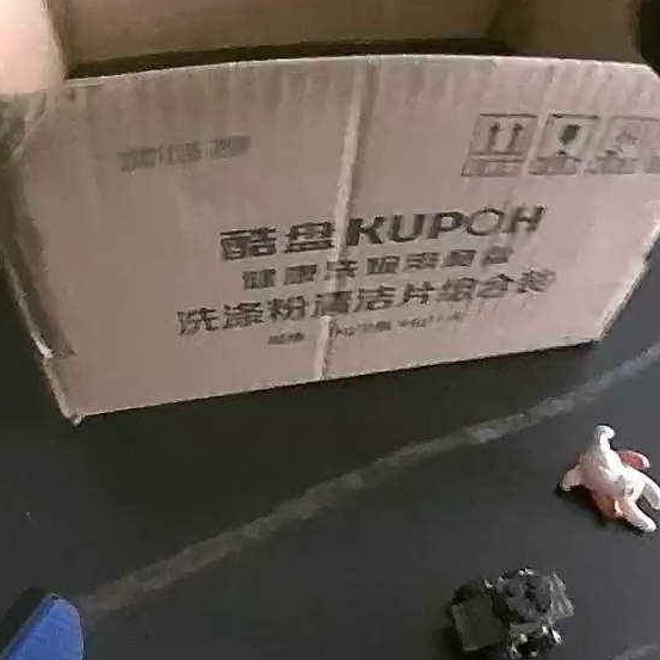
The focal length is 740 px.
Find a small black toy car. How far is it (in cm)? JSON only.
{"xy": [500, 620], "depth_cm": 22.5}
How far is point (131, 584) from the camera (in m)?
0.239
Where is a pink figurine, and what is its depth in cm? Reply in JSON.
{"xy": [606, 474], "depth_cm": 27.1}
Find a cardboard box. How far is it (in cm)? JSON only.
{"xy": [288, 135], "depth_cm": 18.2}
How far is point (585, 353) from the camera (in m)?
0.322
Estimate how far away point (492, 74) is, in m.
0.181
